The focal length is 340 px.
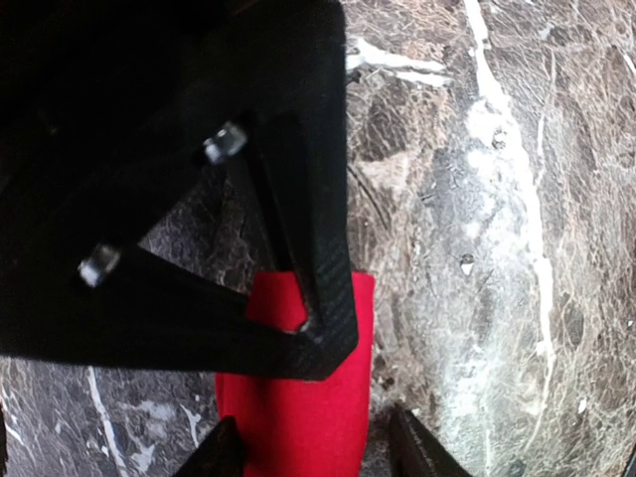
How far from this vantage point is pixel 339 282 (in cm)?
6.8

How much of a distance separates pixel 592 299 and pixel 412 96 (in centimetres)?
8.9

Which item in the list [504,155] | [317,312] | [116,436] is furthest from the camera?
[116,436]

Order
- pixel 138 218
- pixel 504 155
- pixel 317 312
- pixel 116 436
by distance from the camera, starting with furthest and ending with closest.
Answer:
pixel 116 436 → pixel 504 155 → pixel 317 312 → pixel 138 218

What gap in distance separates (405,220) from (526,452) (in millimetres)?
94

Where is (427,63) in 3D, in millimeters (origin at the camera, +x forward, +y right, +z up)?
(96, 38, 57)

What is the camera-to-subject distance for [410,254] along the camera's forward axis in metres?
0.10

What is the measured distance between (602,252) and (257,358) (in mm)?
111

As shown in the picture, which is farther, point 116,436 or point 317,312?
point 116,436

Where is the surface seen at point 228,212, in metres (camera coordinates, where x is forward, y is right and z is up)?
(0.105, -0.026, 0.009)

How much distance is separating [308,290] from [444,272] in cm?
4.8

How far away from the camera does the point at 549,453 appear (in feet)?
0.28

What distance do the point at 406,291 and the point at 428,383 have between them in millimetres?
30

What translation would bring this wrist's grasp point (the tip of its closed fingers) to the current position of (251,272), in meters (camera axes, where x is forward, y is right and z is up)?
(0.013, -0.020, 0.042)

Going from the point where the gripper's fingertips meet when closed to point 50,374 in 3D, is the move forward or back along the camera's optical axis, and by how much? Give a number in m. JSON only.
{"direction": "forward", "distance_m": 0.028}

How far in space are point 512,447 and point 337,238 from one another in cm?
9.9

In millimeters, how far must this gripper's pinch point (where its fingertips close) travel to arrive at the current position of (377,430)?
22

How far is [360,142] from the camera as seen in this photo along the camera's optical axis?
3.89 inches

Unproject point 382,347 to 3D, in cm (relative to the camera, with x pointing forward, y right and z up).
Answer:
(9.6, 2.1, -3.2)

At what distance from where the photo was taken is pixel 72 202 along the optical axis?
29mm

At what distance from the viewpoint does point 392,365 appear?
0.314ft

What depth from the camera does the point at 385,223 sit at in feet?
0.32

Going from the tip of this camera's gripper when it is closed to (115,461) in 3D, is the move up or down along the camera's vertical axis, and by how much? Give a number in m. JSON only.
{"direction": "down", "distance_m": 0.047}

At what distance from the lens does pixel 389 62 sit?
9.8 cm

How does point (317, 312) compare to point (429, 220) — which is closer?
point (317, 312)

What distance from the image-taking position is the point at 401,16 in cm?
9.7
